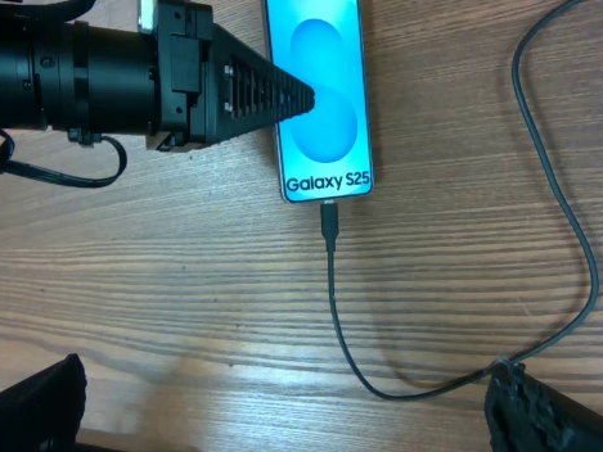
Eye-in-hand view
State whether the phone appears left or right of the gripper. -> right
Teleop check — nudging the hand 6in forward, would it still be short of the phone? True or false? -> true
